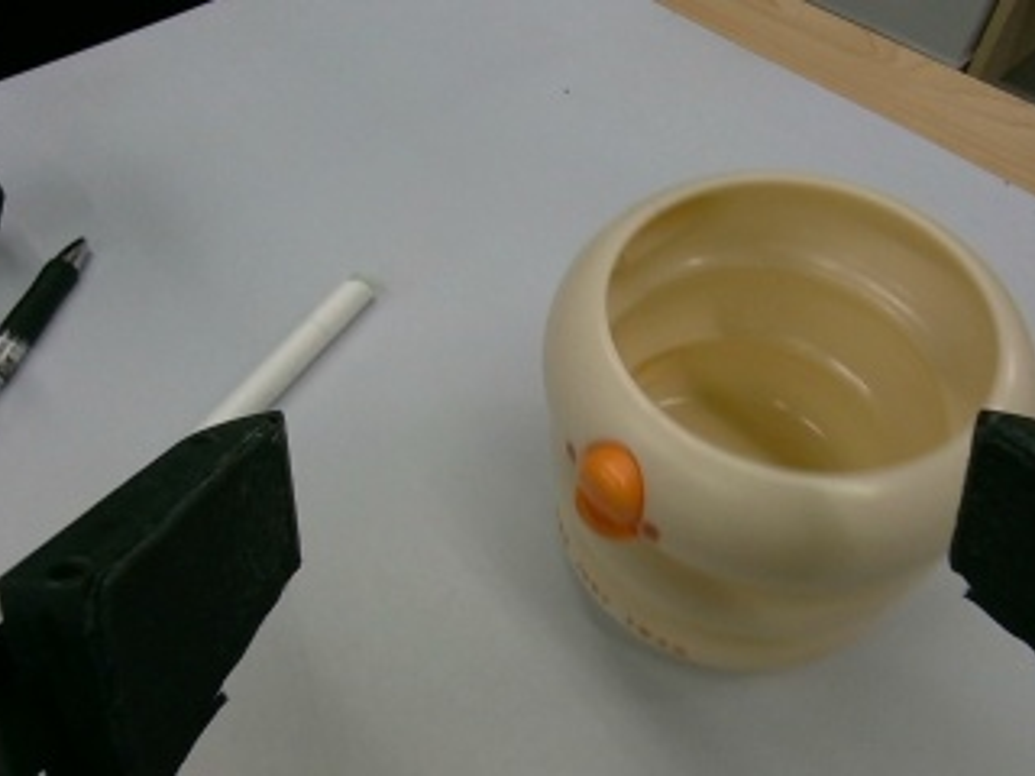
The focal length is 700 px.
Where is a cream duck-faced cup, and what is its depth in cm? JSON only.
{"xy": [790, 341], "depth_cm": 19.7}
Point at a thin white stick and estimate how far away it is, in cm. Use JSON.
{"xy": [347, 299], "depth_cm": 26.7}
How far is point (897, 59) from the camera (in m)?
0.40
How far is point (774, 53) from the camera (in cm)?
40.3
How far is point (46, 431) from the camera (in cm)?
25.1
